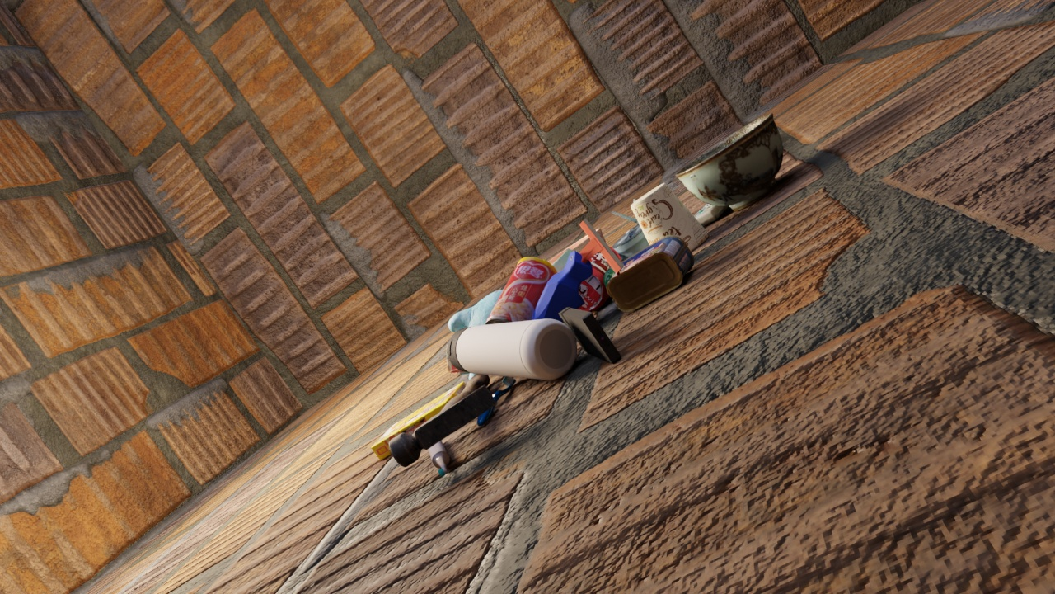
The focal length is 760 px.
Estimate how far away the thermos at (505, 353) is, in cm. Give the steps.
Edge pixels: (449, 349), (577, 349)
Real size across the view ~ 16.1 cm
Size in the image = 577 - 449 = 128 px
Depth = focal length * real size / size in the image = 760 * 16.1 / 128 = 95.6 cm
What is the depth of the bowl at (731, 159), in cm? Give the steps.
Edge pixels: (687, 189), (777, 127)
Real size across the view ~ 16.0 cm
Size in the image = sqrt((777 - 687)**2 + (189 - 127)**2) = 109 px
Depth = focal length * real size / size in the image = 760 * 16.0 / 109 = 111.6 cm
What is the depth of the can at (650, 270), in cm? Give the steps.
Edge pixels: (611, 298), (690, 250)
Real size across the view ~ 11.3 cm
Size in the image = sqrt((690 - 611)**2 + (298 - 250)**2) = 92 px
Depth = focal length * real size / size in the image = 760 * 11.3 / 92 = 93.3 cm
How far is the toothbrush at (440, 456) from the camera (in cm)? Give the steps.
Edge pixels: (433, 444), (447, 473)
Real size across the view ~ 3.5 cm
Size in the image = sqrt((447 - 433)**2 + (473 - 444)**2) = 32 px
Depth = focal length * real size / size in the image = 760 * 3.5 / 32 = 83.1 cm
